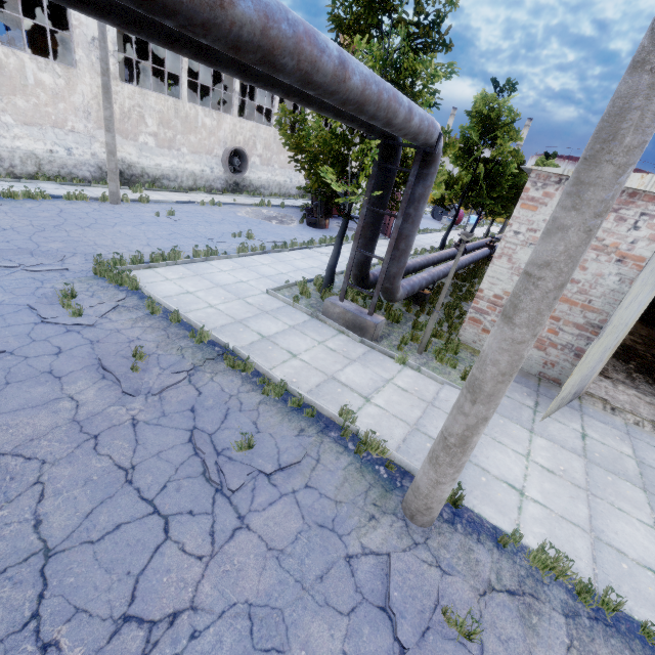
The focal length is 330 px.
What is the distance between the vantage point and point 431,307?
458 inches

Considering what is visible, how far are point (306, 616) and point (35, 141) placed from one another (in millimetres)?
22636

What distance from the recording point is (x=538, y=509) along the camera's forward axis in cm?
523

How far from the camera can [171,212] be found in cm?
1622

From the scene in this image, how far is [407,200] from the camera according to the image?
773 cm

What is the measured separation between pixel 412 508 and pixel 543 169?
8.22 metres

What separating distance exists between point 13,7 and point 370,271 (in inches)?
1473

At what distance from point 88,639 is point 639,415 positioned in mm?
11600

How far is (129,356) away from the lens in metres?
6.20

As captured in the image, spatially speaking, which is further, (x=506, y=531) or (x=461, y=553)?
(x=506, y=531)

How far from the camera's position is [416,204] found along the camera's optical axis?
8070 mm

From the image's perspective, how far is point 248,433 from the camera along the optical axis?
15.9ft

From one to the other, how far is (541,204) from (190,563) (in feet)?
33.2

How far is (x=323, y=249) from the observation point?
17.0 m

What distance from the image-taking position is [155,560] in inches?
139

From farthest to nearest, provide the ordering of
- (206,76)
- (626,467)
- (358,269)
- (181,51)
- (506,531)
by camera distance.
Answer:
1. (206,76)
2. (358,269)
3. (626,467)
4. (506,531)
5. (181,51)

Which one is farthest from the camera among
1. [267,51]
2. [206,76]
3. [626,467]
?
[206,76]

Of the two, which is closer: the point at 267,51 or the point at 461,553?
the point at 267,51

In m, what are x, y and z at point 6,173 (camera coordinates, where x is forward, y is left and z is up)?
(15.75, 15.43, 7.41)

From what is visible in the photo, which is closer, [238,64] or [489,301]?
[238,64]

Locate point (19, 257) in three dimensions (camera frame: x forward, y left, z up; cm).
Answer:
(901, 846, 193)

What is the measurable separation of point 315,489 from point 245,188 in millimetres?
27572

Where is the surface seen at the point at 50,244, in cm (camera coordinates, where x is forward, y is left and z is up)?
(1023, 865, 261)
